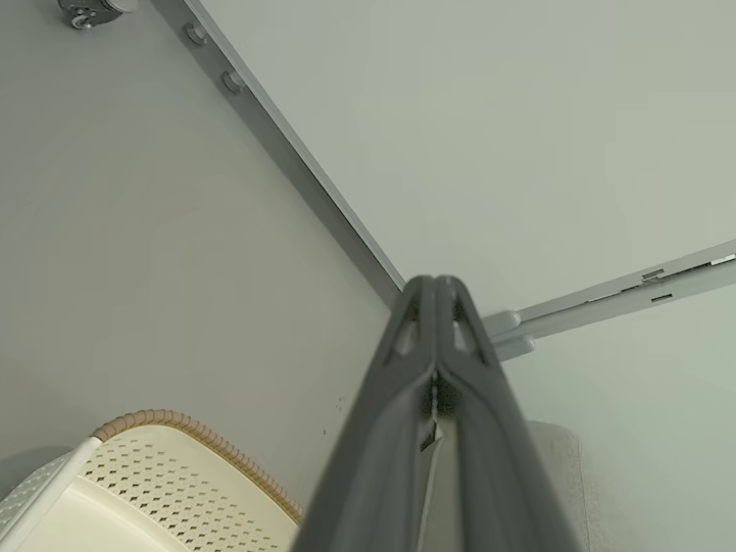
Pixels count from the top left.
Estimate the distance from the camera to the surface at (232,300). From the look of it, the surface at (232,300) is 27.5 inches from the camera.
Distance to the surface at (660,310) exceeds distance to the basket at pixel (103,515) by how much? The extra depth of the surface at (660,310) over the basket at pixel (103,515) is 13.7 inches.
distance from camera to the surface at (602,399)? From the lens, the surface at (602,399) is about 38.8 inches away.
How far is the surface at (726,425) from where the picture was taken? From where the picture was taken, the surface at (726,425) is about 37.1 inches away.
